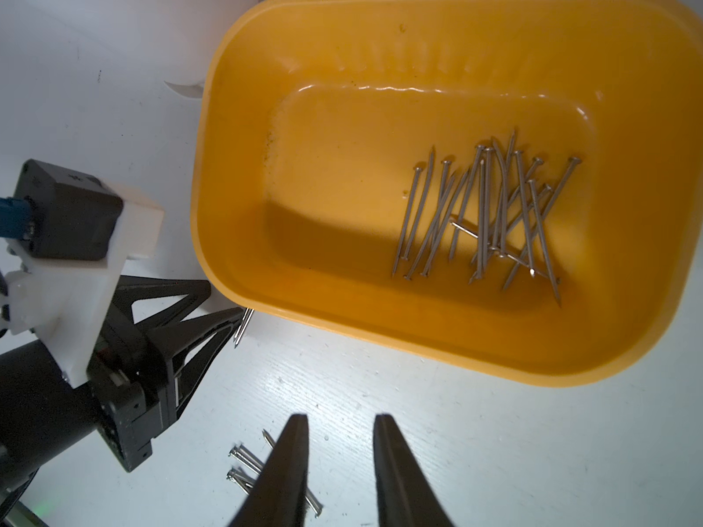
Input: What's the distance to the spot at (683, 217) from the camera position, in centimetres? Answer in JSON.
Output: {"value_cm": 12.8}
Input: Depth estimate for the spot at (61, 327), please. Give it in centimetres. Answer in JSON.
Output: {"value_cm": 12.7}
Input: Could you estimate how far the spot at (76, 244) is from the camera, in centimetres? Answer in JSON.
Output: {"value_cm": 11.7}
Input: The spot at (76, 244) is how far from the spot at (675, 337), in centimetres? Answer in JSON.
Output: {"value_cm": 31.6}
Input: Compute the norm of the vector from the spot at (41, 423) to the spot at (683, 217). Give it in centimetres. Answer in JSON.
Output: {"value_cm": 28.6}
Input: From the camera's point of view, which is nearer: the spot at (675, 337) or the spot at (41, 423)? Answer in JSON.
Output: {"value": "spot at (41, 423)"}
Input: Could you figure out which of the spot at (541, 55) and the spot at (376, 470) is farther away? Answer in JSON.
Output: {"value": "spot at (541, 55)"}
